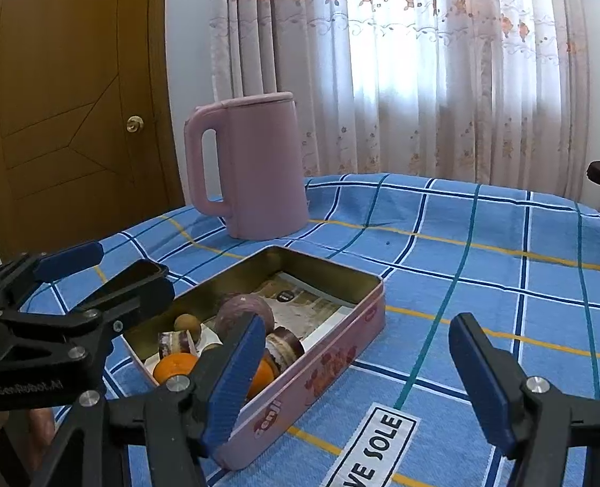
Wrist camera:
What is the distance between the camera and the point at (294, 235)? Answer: 50.5 cm.
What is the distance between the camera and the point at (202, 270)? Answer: 43.0 cm.
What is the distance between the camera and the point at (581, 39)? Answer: 128.6 cm.
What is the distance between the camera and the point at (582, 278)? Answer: 27.9 cm.
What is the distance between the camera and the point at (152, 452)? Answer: 5.3 cm.
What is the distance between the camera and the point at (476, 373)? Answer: 7.7 cm.
